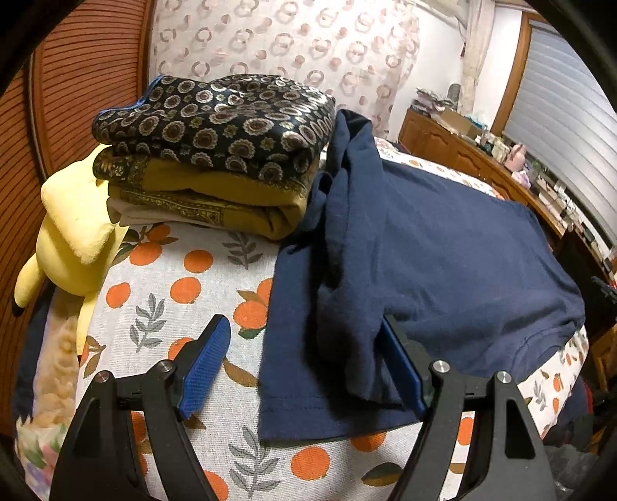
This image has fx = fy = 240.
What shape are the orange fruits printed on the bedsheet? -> Roughly round
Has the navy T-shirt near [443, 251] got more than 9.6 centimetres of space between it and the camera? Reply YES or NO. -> YES
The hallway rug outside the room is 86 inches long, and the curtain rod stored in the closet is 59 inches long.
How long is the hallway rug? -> The hallway rug is 86 inches long.
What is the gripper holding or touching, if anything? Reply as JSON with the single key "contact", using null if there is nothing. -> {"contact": "navy blue cloth"}
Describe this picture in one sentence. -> An open gripper with blue pads reaches over a bed with a fruit-and-leaf print sheet, where a dark blue garment lies beside a stack of folded fabrics, with a wooden cabinet and a window blind in the background.
